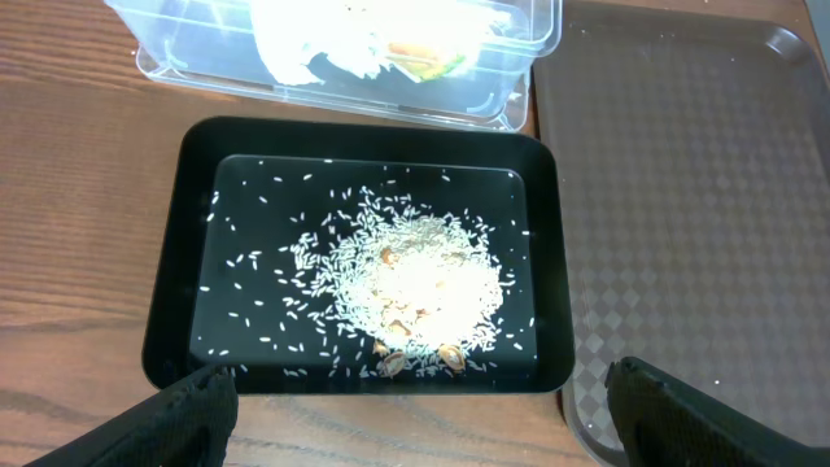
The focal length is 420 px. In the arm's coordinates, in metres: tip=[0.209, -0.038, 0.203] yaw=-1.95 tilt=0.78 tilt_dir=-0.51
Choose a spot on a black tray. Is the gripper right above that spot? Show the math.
Black tray: pixel (240, 151)
Going straight down, the gripper lands at: (374, 376)
Gap right in the image ≈ -0.112 m
Gap up in the image ≈ 0.164 m
Image right, in the arm's axes = (cos(yaw), sin(yaw)) = (cos(-1.95), sin(-1.95)) = (-0.370, -0.929)
Image up, in the arm's axes = (-sin(yaw), cos(yaw)) = (0.929, -0.370)
Move = gap right × image right + gap up × image up = -0.112 × (-0.370, -0.929) + 0.164 × (0.929, -0.370) = (0.194, 0.043) m
Goal = tip + move = (0.209, -0.038) + (0.194, 0.043) = (0.403, 0.005) m
Length of the move = √(0.194² + 0.043²) = 0.199 m
Lined up (within 0.02 m)? 0.199 ≥ 0.02, so no
